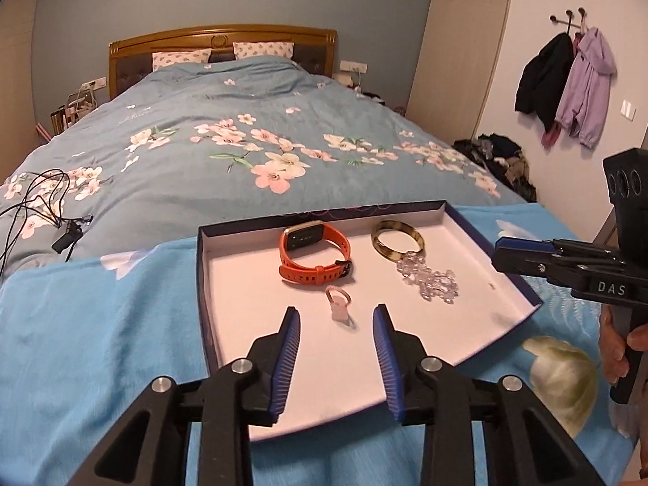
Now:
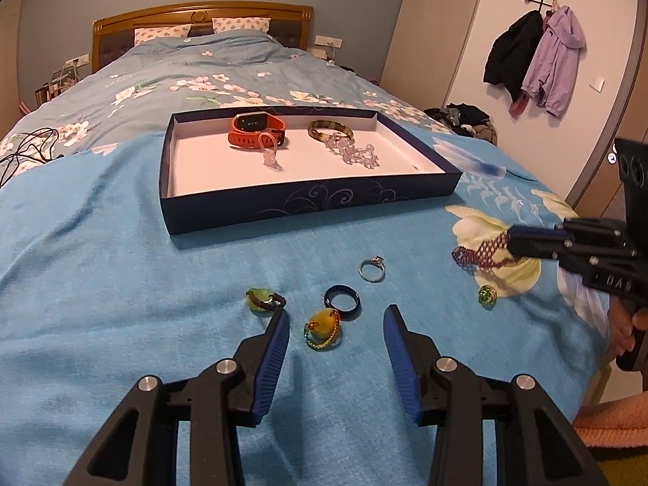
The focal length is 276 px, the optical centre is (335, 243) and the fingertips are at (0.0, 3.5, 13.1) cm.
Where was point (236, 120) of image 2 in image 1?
[286, 237]
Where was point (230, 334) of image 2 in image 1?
out of view
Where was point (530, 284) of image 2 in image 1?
[587, 415]
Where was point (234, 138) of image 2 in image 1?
[289, 273]
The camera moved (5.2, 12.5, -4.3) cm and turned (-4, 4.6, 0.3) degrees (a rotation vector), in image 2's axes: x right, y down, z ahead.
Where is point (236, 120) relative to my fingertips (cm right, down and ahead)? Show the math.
Match in image 1: (286, 237)
Lens distortion: too large to triangulate
Depth ≈ 29.1 cm
Right of the camera ≈ -11.8 cm
Down from the camera ≈ -14.7 cm
From the fingertips = (right, down, depth) - fingertips = (-11.8, -14.7, 29.1) - (0.0, 3.5, 13.1) = (-11.8, -18.2, 16.0) cm
Between the fingers? no
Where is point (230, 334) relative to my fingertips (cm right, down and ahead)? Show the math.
Match in image 1: out of view, so can't triangulate
Depth ≈ 13.5 cm
Right of the camera ≈ -5.6 cm
Down from the camera ≈ 4.9 cm
From the fingertips = (right, down, depth) - fingertips = (-5.6, 4.9, 13.5) - (0.0, 3.5, 13.1) = (-5.6, 1.4, 0.4) cm
Between the fingers? no
